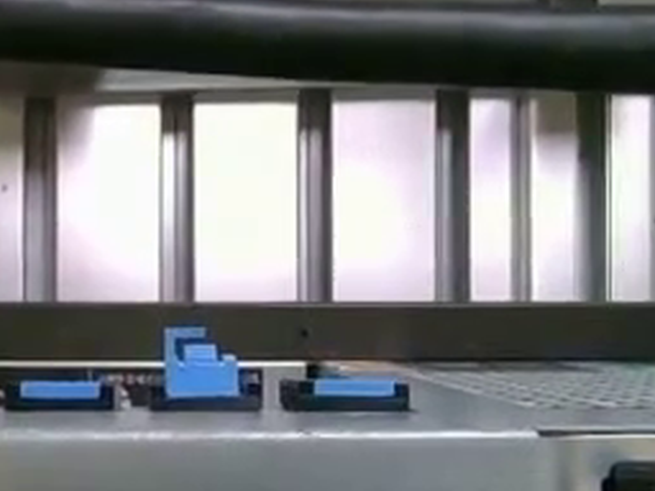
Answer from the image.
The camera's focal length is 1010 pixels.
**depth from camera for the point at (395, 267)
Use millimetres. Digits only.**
298

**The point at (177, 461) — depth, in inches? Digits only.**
4.5

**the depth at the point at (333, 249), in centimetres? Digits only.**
29.5

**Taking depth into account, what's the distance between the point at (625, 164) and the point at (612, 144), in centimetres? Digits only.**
0.7

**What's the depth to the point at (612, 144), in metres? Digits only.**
0.312

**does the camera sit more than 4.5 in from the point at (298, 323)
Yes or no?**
yes

